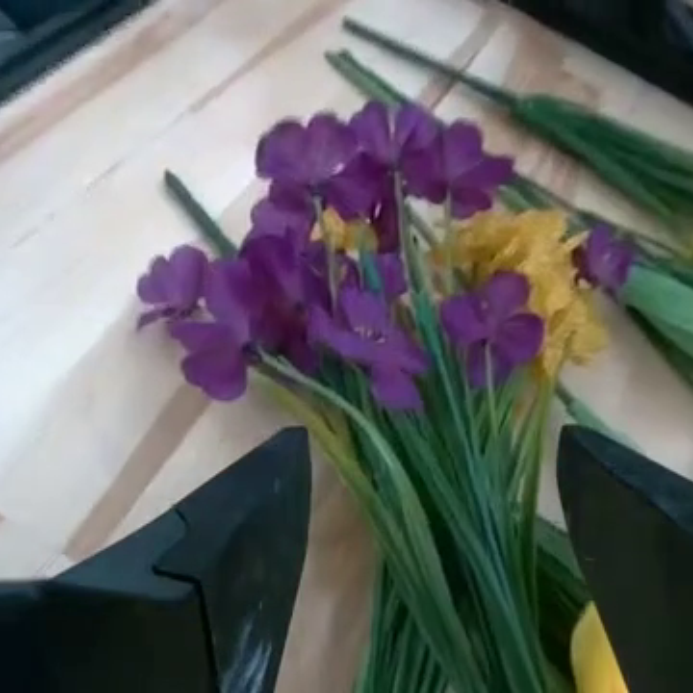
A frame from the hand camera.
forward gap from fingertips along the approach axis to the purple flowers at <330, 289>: 7.9cm
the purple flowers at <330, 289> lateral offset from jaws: left 2.4cm
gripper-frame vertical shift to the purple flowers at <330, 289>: up 0.9cm
